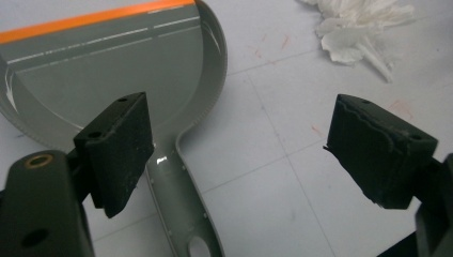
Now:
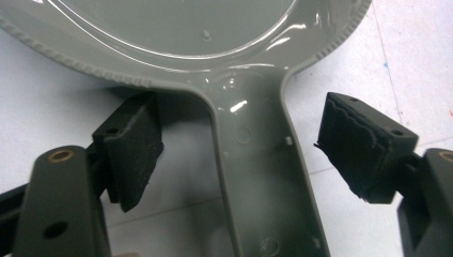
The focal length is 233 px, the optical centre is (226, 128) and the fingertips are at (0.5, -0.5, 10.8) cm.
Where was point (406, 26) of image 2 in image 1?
[272, 82]
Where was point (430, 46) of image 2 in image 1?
[289, 90]
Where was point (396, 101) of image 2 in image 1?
[274, 128]
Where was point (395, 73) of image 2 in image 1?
[270, 111]
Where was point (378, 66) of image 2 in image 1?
[258, 110]
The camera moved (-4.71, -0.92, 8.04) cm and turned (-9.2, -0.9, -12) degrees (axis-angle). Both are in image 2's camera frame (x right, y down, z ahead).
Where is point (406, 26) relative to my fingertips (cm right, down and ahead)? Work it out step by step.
Same point in image 1: (272, 82)
Lens distortion: small
Without the rotation = (272, 82) rotated by (9.2, 0.9, 12) degrees = (291, 53)
Disparity in x = 291 - 406 = -115 px
Pixels from centre = 291 - 226 = 65 px
Depth = (focal length · move right - pixels from centre · move ahead) / disparity = (233 · (-4.71) - 65 · 8.04) / (-115) = (-1097.43 - 522.6) / (-115) = -1620.03 / (-115) = 14.1 cm
Right of the camera ≈ 11.0 cm
Down from the camera ≈ -6.3 cm
Offset = (right, down, depth) - fingertips = (11.0, -6.3, 14.1) - (0.5, -0.5, 10.8) = (10.5, -5.8, 3.3) cm
Would the fingertips close on that exact spot? no
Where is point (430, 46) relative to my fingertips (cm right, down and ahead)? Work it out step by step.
Same point in image 1: (289, 90)
Lens distortion: small
Without the rotation = (289, 90) rotated by (9.2, 0.9, 12) degrees = (306, 65)
Disparity in x = 306 - 430 = -124 px
Pixels from centre = 306 - 226 = 80 px
Depth = (focal length · move right - pixels from centre · move ahead) / disparity = (233 · (-4.71) - 80 · 8.04) / (-124) = (-1097.43 - 643.2) / (-124) = -1740.63 / (-124) = 14.0 cm
Right of the camera ≈ 12.4 cm
Down from the camera ≈ -5.0 cm
Offset = (right, down, depth) - fingertips = (12.4, -5.0, 14.0) - (0.5, -0.5, 10.8) = (11.9, -4.5, 3.2) cm
Would the fingertips close on that exact spot? no
